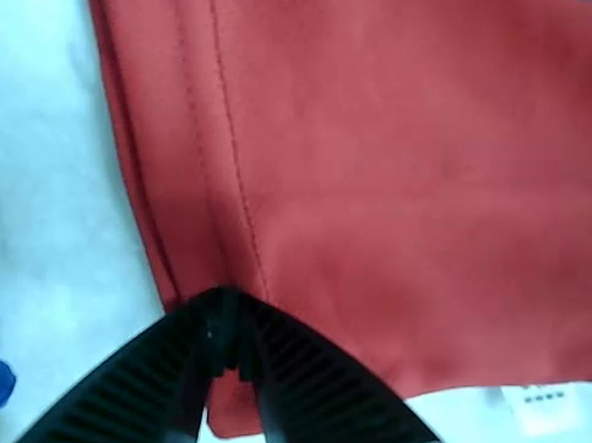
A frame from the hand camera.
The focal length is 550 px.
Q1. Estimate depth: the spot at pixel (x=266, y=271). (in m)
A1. 0.133 m, roughly.

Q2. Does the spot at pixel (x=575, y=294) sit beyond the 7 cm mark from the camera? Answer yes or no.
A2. Yes

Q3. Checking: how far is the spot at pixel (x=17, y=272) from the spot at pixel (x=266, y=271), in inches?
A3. Estimated: 2.2 in.

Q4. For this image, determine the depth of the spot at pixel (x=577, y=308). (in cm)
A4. Its depth is about 16.5 cm.

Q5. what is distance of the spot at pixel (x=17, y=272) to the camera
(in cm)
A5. Approximately 11.8 cm.

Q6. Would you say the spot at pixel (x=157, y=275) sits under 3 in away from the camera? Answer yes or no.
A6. No

